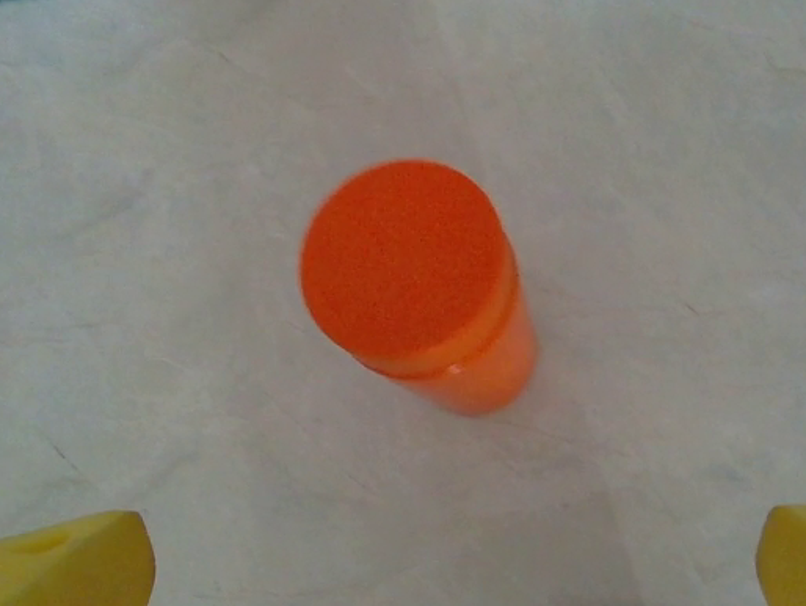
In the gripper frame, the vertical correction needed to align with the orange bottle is 0.016 metres up.
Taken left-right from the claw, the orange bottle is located 0.009 metres left.
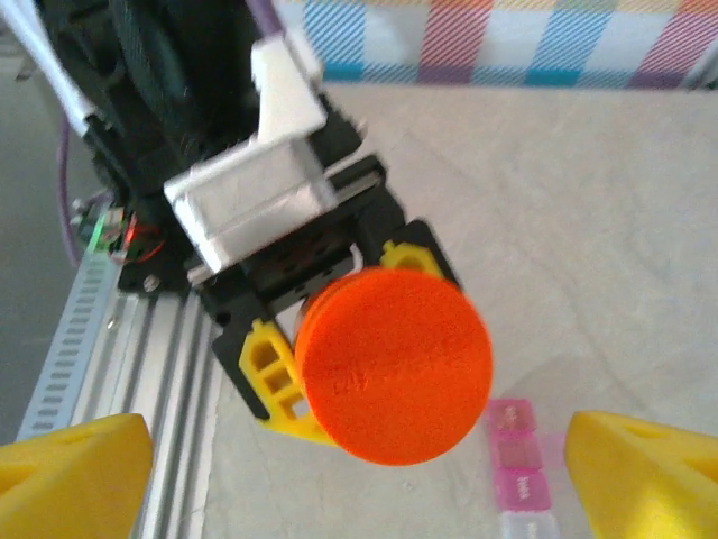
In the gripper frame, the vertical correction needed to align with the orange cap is 0.007 metres up.
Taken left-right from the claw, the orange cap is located 0.008 metres right.
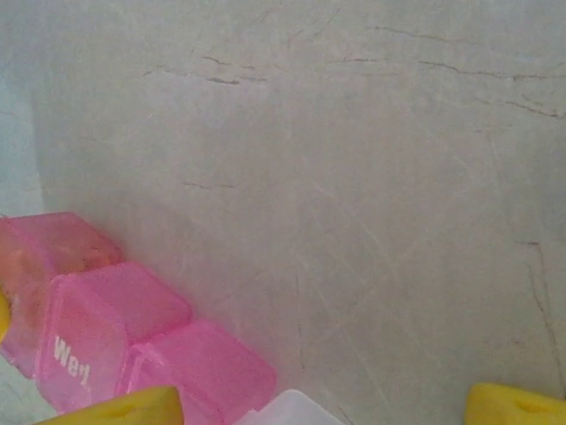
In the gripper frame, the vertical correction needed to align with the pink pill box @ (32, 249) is 0.016 metres up.
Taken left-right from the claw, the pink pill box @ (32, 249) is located 0.075 metres left.
